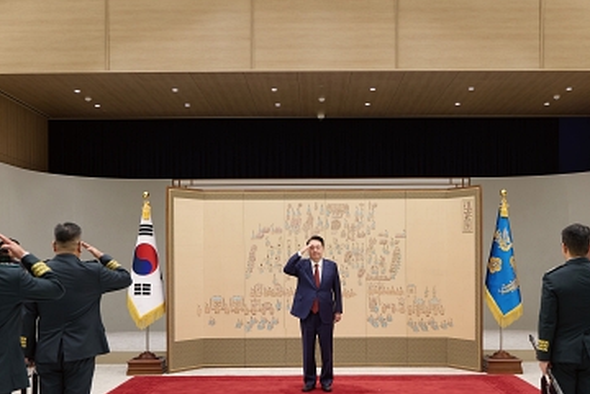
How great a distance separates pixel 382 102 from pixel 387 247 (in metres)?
3.69

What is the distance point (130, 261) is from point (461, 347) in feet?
23.4

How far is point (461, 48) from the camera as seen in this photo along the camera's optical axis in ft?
33.2

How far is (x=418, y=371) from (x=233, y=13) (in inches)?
219

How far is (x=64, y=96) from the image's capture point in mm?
11942

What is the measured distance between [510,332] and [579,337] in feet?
30.5

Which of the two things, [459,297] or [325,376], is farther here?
[459,297]

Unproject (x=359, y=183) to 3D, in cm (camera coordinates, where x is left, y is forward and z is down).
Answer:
(-119, 1301, -25)

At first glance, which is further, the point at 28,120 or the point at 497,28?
the point at 28,120

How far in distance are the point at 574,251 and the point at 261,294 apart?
572cm

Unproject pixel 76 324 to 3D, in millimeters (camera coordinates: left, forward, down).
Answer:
(1393, 4570, 813)

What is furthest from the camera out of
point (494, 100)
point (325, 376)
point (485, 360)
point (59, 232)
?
point (494, 100)

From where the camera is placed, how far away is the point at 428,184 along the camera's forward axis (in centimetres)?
1248

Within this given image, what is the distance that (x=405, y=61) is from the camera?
10.1 metres

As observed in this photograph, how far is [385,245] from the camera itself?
9.54 meters

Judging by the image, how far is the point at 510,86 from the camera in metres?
11.1

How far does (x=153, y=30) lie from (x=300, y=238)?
367cm

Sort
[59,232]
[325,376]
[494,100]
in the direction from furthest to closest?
[494,100] > [325,376] > [59,232]

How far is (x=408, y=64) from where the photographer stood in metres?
10.1

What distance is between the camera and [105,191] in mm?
13806

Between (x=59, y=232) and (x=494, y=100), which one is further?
(x=494, y=100)

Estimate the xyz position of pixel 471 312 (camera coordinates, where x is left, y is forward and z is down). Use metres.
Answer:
(-2.33, 9.22, 1.52)

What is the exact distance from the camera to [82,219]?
44.4ft
